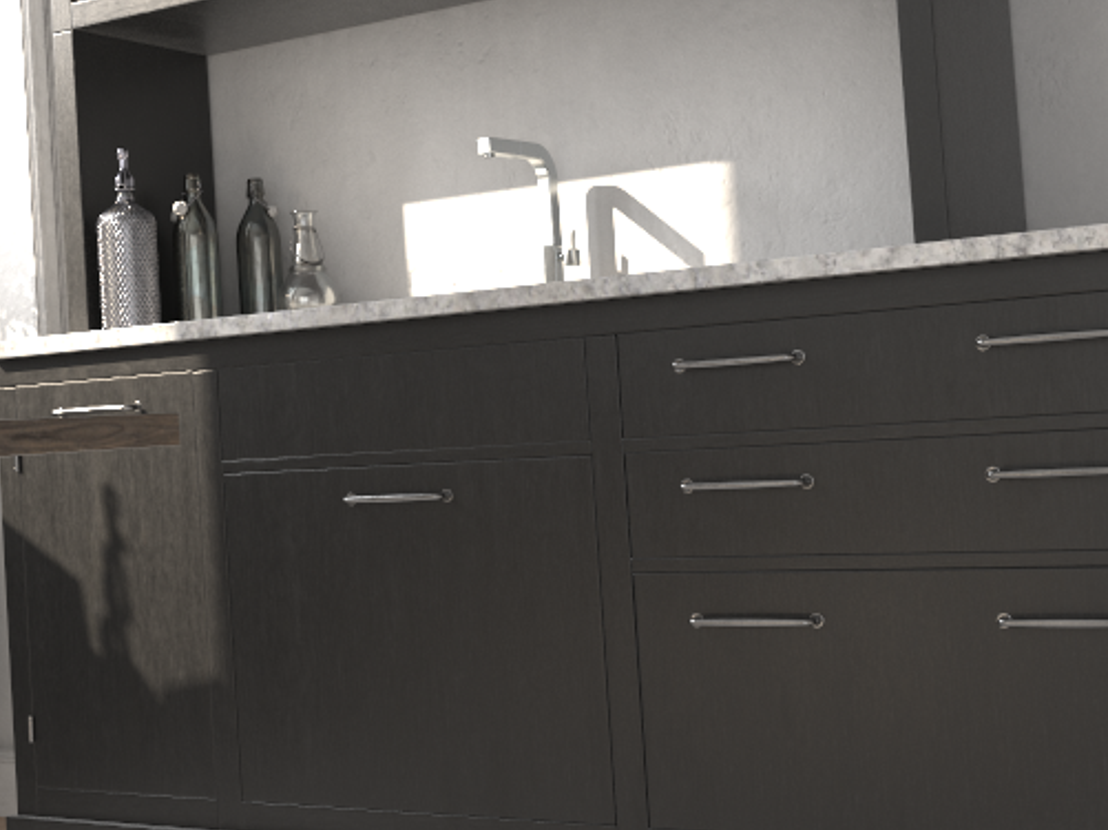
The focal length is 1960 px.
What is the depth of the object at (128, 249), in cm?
361.0
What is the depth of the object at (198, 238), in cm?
367.2
